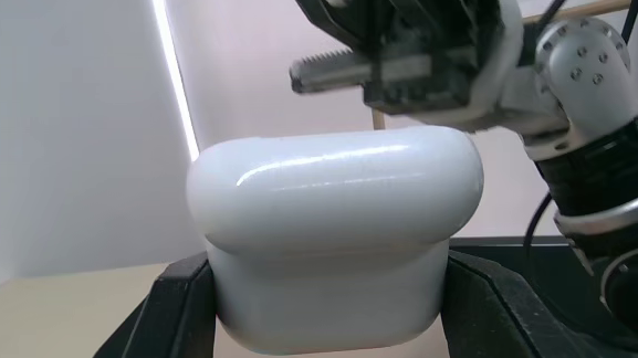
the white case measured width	47 millimetres.
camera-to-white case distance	74 millimetres.
